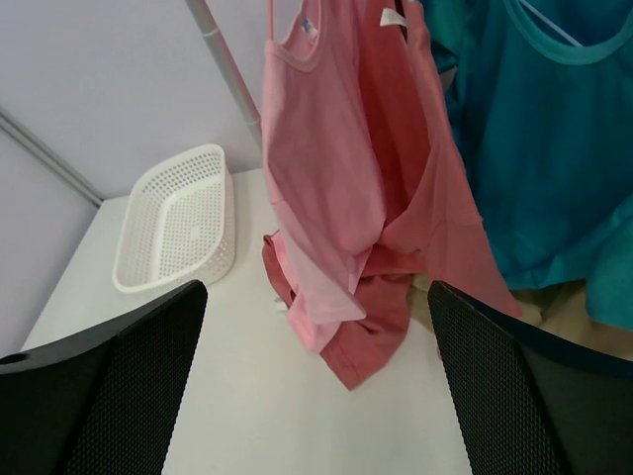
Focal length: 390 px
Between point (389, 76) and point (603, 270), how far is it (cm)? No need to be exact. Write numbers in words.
thirty-four centimetres
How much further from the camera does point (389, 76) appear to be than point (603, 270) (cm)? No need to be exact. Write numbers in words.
twenty centimetres
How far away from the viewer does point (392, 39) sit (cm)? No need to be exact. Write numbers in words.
forty-six centimetres
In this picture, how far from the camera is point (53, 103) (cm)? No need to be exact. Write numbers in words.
eighty-two centimetres
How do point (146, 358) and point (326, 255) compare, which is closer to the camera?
point (146, 358)
